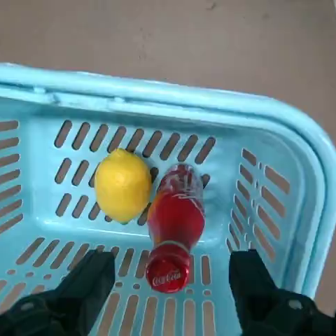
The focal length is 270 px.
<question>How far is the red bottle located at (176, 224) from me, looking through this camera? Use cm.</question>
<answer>21.0 cm</answer>
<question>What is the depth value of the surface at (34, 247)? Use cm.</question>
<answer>34.0 cm</answer>
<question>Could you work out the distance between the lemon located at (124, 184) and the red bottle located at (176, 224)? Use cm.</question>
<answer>10.1 cm</answer>
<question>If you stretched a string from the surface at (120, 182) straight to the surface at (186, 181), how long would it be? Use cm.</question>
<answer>7.1 cm</answer>
